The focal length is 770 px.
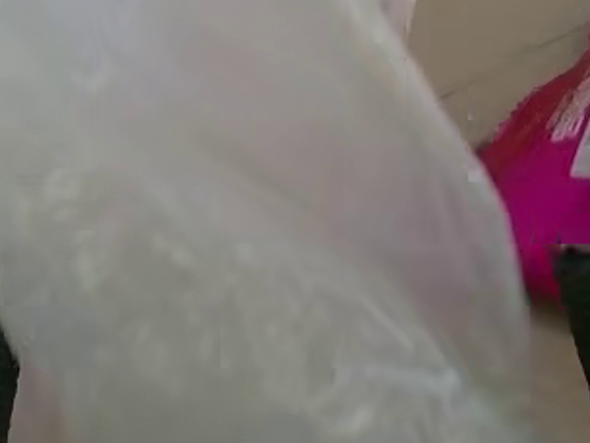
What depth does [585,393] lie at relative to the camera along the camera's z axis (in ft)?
0.337

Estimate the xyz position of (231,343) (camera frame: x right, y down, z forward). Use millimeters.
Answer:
(-7, 14, 85)

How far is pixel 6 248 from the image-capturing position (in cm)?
8.8

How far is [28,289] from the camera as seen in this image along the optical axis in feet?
0.291

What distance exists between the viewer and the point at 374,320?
91mm

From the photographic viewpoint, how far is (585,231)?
150 millimetres

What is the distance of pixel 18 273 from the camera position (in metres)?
0.087

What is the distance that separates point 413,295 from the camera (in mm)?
96

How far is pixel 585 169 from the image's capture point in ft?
0.500

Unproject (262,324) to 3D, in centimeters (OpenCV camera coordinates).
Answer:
(-0.4, 1.2, 8.7)

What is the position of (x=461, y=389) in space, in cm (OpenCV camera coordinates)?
(1.9, 1.9, 9.0)

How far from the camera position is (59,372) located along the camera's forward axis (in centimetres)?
8.6
